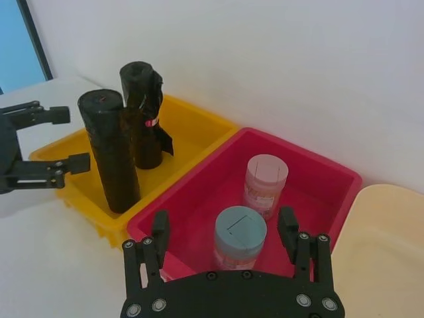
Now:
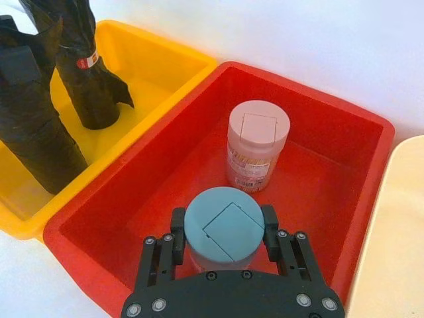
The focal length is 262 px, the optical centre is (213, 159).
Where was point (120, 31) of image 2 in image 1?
[169, 102]
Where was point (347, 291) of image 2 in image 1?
hidden
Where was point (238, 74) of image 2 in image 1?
[252, 136]
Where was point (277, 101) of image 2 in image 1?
[280, 155]
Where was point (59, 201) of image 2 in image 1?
[136, 209]
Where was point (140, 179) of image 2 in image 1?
[182, 203]
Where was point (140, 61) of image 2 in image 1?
[180, 123]
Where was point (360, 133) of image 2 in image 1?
[339, 181]
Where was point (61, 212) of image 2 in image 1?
[137, 216]
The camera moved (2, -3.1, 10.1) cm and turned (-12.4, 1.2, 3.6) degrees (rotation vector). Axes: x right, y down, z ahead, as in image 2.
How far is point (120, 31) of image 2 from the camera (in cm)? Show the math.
Same point in image 1: (169, 102)
Lens distortion: small
Without the rotation = (169, 102) rotated by (12.4, -1.2, -3.6) degrees = (154, 42)
Disparity in x = 154 - 120 = 34 px
Pixels from centre = 154 - 213 = -59 px
Depth = (focal length × move right - pixels from centre × move ahead) / disparity = (262 × 2 - (-59) × 10.1) / 34 = (524 - (-595.9)) / 34 = 1119.9 / 34 = 32.9 cm
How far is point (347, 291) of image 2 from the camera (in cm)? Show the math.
Same point in image 1: hidden, so can't triangulate
Estimated depth ≈ 14.4 cm
